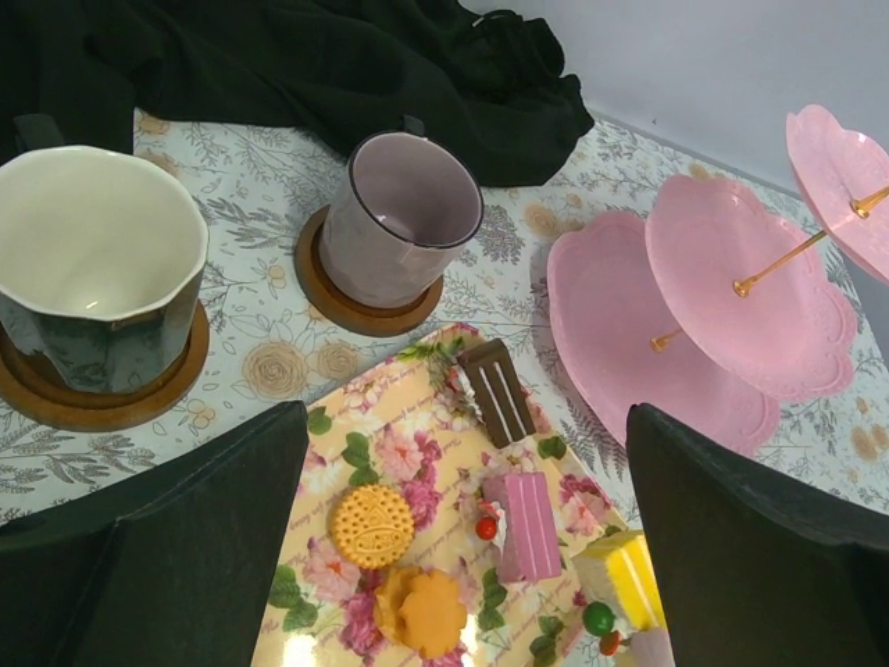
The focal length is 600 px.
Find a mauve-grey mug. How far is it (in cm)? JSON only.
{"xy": [389, 267], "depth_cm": 36.8}
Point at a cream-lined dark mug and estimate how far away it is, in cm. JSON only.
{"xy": [82, 225], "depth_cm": 27.8}
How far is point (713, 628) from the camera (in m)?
0.097
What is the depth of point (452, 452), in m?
0.399
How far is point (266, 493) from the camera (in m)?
0.120
